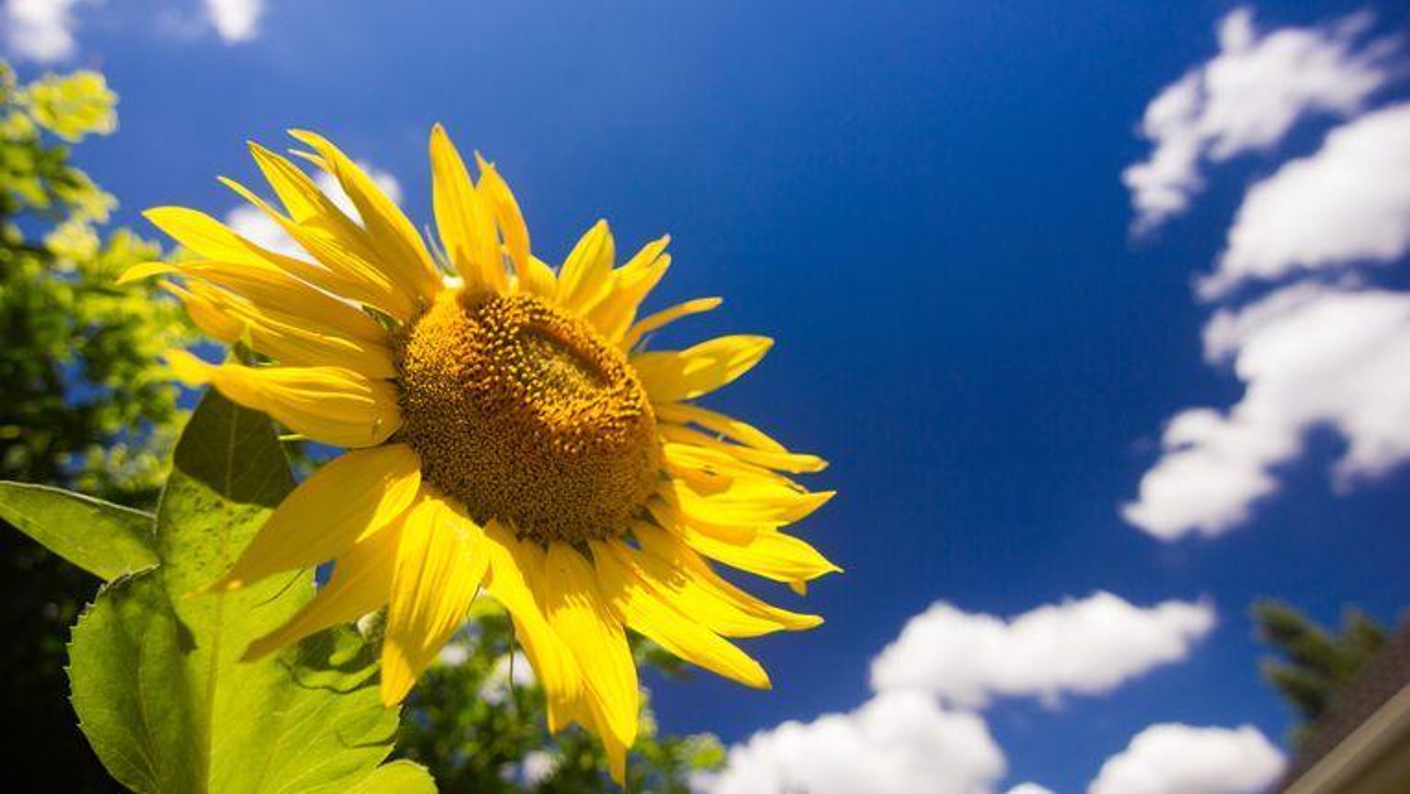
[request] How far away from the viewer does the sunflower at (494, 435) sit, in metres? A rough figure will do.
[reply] about 0.45 m
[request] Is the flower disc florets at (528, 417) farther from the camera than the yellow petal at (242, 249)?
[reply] yep
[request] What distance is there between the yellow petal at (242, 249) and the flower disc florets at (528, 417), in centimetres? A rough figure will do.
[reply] about 12 cm
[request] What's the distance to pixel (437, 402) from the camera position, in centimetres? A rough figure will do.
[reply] about 44 cm
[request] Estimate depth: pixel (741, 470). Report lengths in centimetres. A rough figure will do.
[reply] about 50 cm
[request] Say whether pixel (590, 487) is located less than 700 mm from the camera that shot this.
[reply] yep
